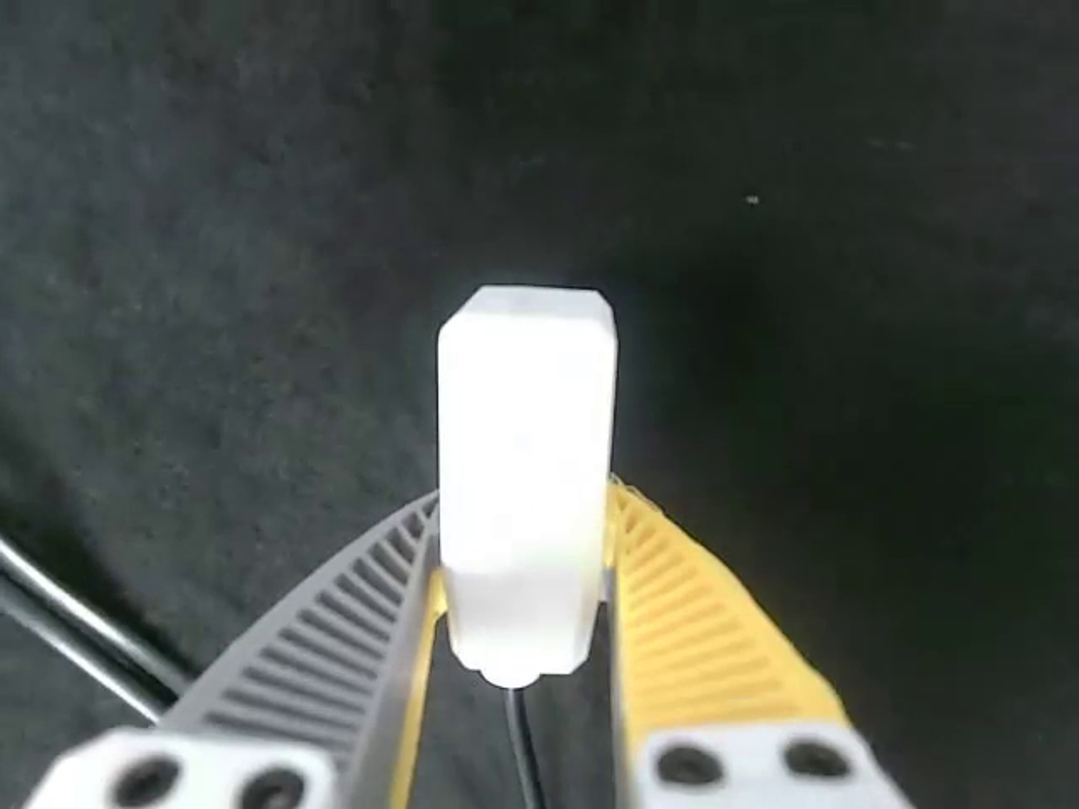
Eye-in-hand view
Prompt: I want to know how far the white connector is from the camera. Give it in centimeters. Leave out the unit.
Response: 10.1

Prompt: I want to know how far the plug is from the camera. Give it in centimeters. Leave out the unit.
Response: 9.8

Prompt: gripper aperture needed for the plug? Give it in centimeters. Leave out the unit.
Response: 2.3

Prompt: Sanity check: how long is the plug really? Give it in centimeters. Leave out the unit.
Response: 5.8

Prompt: Not the pixel distance, the real one: how far is the white connector seen at column 525, row 455 from the plug seen at column 525, row 405? Give it in centimeters. Leave out the unit.
Response: 0.7

